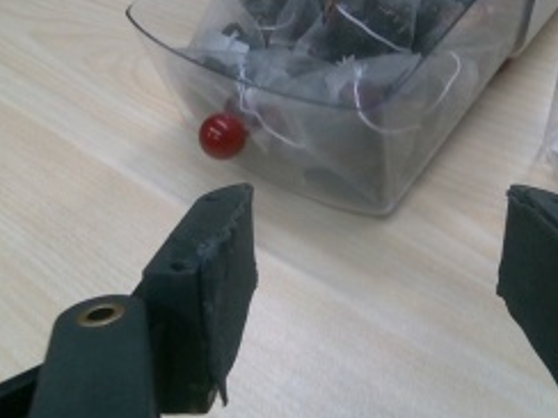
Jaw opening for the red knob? Approx. 1.8 cm
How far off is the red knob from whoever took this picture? Approx. 18.2 cm
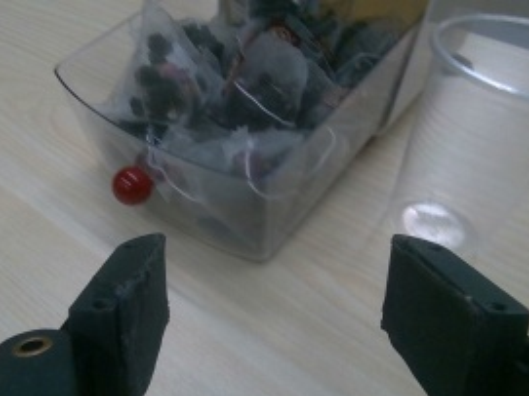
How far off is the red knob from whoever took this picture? Approx. 18.1 cm
